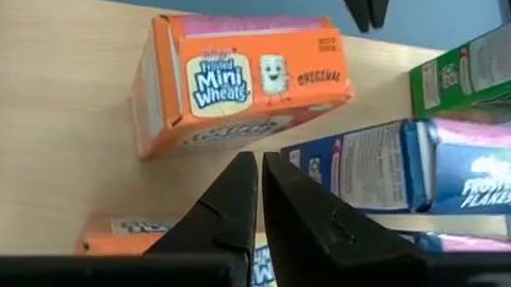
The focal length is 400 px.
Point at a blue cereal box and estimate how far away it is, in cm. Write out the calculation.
Position in the image: (434, 167)
Edge pixels: (415, 120), (415, 211)
Apparent size = 211 - 120 = 91 px
Real size: about 3.6 cm
Distance = focal length * real size / apparent size = 400 * 3.6 / 91 = 15.8 cm
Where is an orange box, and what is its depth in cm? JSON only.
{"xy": [240, 76], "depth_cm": 13.9}
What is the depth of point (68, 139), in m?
0.237
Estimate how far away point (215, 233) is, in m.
0.064
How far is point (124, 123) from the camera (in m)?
0.249
